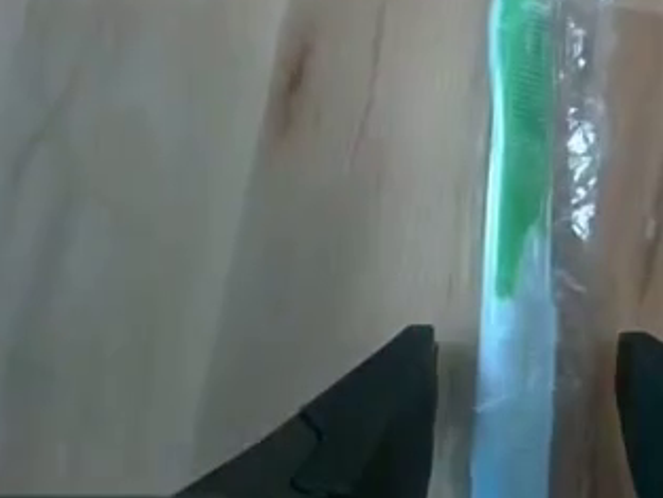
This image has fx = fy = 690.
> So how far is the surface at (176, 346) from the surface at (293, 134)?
Approximately 4 cm
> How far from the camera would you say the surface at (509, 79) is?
Approximately 11 cm
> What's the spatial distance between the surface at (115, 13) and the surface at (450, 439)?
Approximately 9 cm
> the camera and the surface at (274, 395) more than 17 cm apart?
No
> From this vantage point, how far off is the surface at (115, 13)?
Approximately 12 cm
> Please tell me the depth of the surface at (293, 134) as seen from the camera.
Approximately 12 cm
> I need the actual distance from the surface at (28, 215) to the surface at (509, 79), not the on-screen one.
Approximately 8 cm
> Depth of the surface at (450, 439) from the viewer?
Approximately 10 cm
